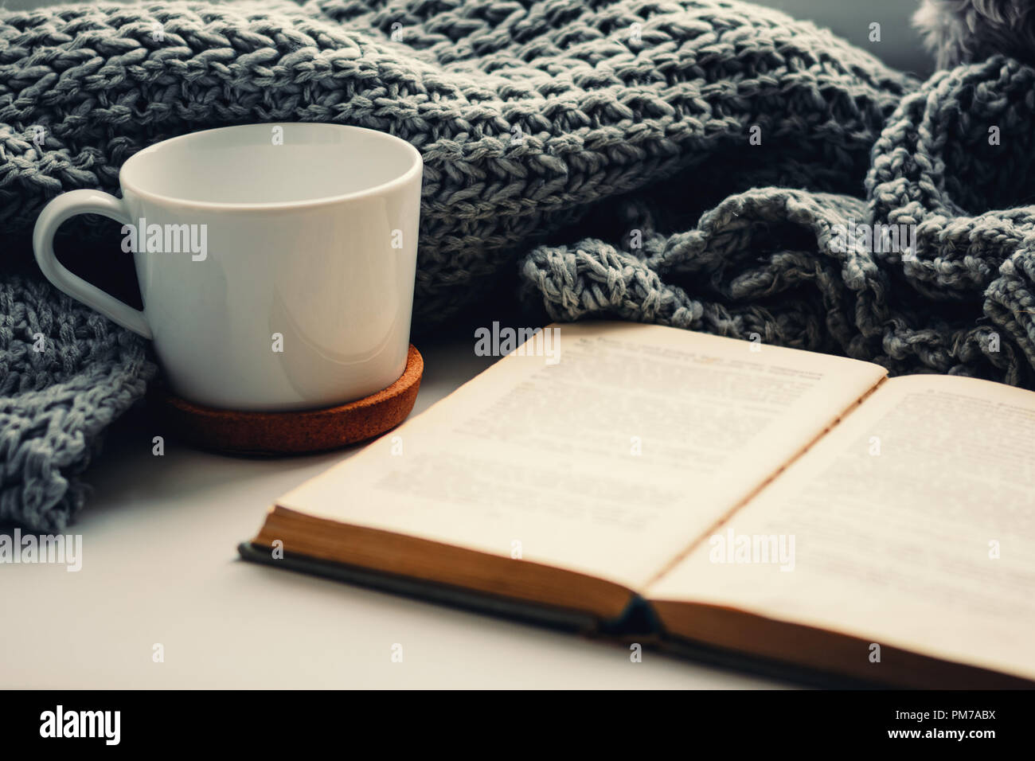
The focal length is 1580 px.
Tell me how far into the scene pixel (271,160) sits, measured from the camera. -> About 53.3cm from the camera.
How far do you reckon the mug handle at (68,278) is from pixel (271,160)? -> roughly 8.2cm
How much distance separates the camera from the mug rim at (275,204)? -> 47.9cm from the camera.
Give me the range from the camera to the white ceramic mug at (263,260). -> Around 46.9cm.
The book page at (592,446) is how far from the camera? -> 47.3cm.
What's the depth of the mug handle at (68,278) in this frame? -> Roughly 49.3cm from the viewpoint.
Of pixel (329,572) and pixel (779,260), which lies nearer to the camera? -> Pixel (329,572) is closer.
